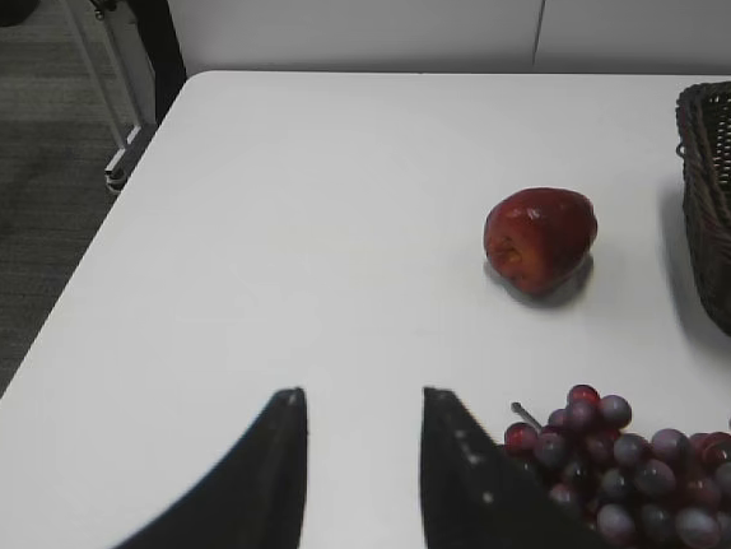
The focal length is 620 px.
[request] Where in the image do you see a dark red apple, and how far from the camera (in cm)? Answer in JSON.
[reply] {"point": [540, 238], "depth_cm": 41}
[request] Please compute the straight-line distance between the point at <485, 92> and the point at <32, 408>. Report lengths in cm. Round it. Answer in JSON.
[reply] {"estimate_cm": 48}
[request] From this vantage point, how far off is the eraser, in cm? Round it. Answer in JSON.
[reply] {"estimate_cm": null}
